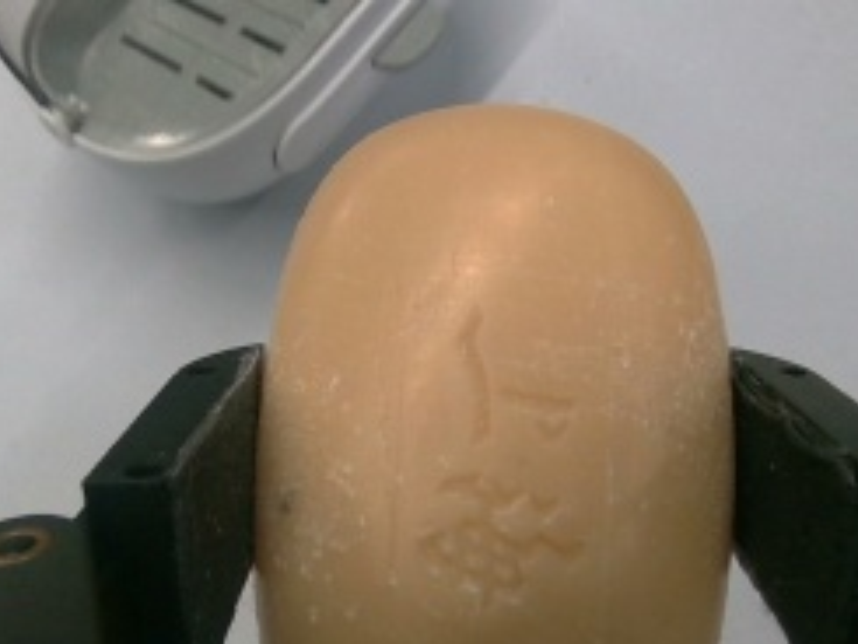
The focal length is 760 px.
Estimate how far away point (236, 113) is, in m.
0.171
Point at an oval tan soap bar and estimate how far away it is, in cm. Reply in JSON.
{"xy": [495, 456], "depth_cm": 7.6}
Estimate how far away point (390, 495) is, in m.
0.077
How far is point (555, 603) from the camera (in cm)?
7.6
